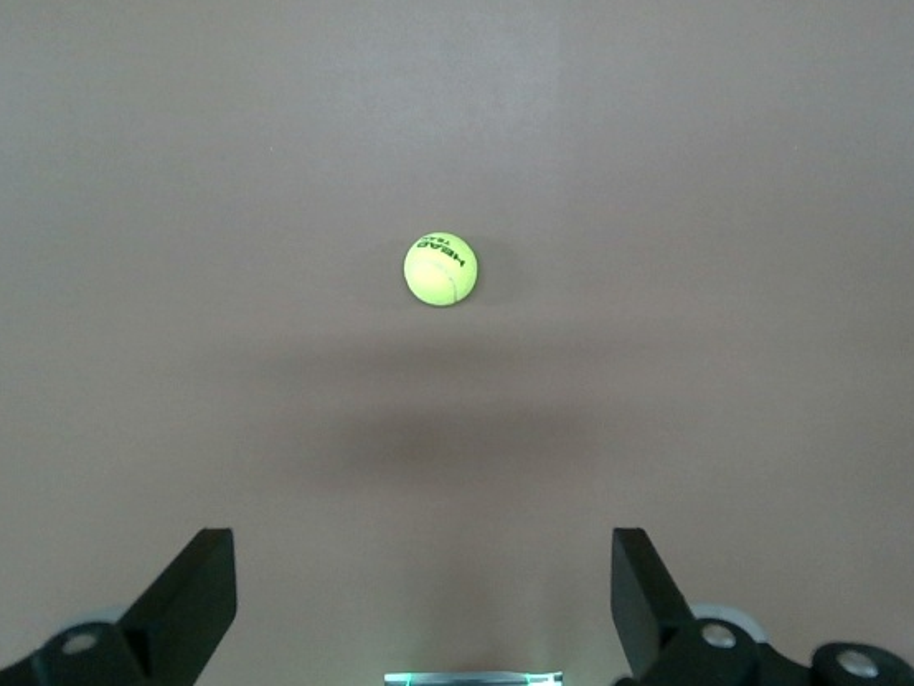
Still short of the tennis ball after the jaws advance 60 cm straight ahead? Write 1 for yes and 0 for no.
0
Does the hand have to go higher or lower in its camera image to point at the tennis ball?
up
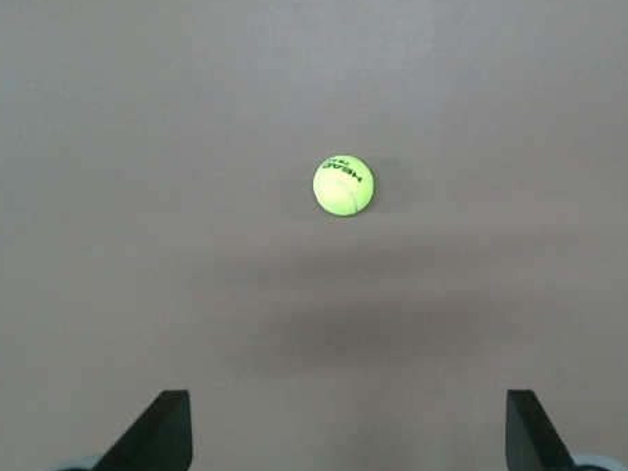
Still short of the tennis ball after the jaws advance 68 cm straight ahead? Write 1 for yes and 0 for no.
0
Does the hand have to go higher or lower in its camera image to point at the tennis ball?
up
